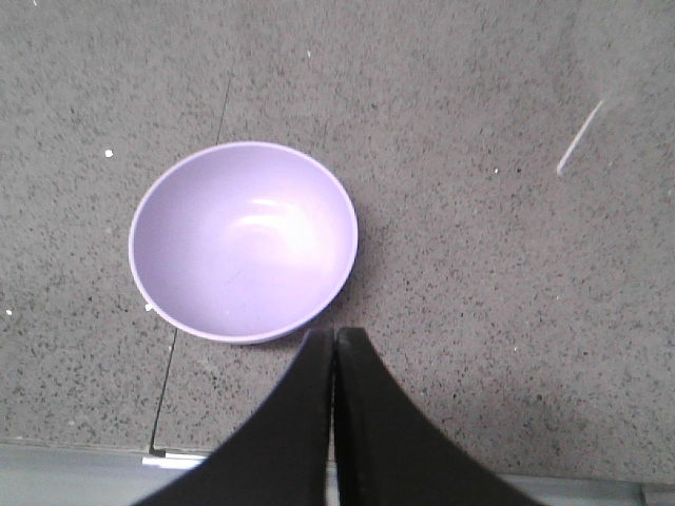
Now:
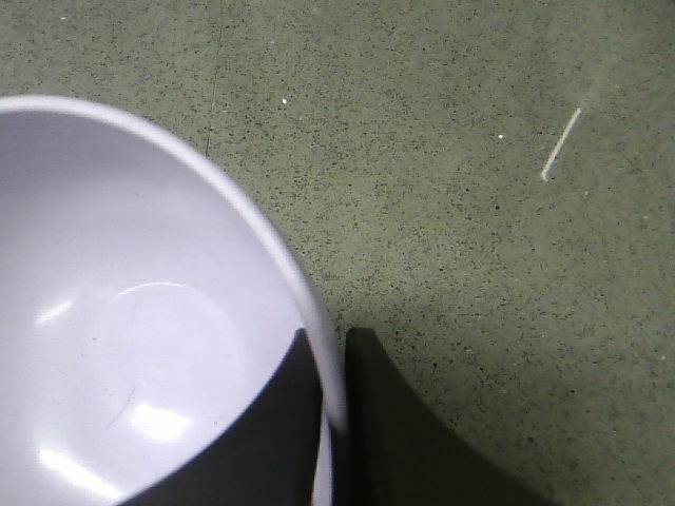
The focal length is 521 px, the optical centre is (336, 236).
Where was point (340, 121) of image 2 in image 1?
[363, 76]
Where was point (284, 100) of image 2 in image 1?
[308, 52]
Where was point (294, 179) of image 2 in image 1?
[314, 128]
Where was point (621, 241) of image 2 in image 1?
[643, 213]
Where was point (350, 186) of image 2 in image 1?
[370, 138]
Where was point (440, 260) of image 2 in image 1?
[456, 217]
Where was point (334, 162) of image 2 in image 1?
[355, 115]
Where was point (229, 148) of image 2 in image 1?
[250, 93]
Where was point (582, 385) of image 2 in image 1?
[595, 348]
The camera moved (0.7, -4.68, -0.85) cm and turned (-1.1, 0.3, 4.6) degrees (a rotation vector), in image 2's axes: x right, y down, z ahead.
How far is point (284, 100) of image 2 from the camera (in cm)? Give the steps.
Same point in image 1: (308, 52)
Lens distortion: small
Corrected for the turn = (308, 52) rotated by (1.1, -0.3, -4.6) degrees = (290, 44)
Shift in y = 44 - 100 = -56 px
Pixels from centre = 44 - 236 = -192 px
Depth = (focal length * move down - pixels from centre * move ahead) / shift = (521 * (-4.68) - (-192) * (-0.85)) / (-56) = (-2438.28 - 163.2) / (-56) = -2601.48 / (-56) = 46.5 cm
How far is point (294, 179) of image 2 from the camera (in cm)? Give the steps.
Same point in image 1: (314, 128)
Lens distortion: small
Corrected for the turn = (314, 128) rotated by (1.1, -0.3, -4.6) degrees = (302, 120)
Shift in y = 120 - 179 = -59 px
Pixels from centre = 120 - 236 = -116 px
Depth = (focal length * move down - pixels from centre * move ahead) / shift = (521 * (-4.68) - (-116) * (-0.85)) / (-59) = (-2438.28 - 98.6) / (-59) = -2536.88 / (-59) = 43.0 cm
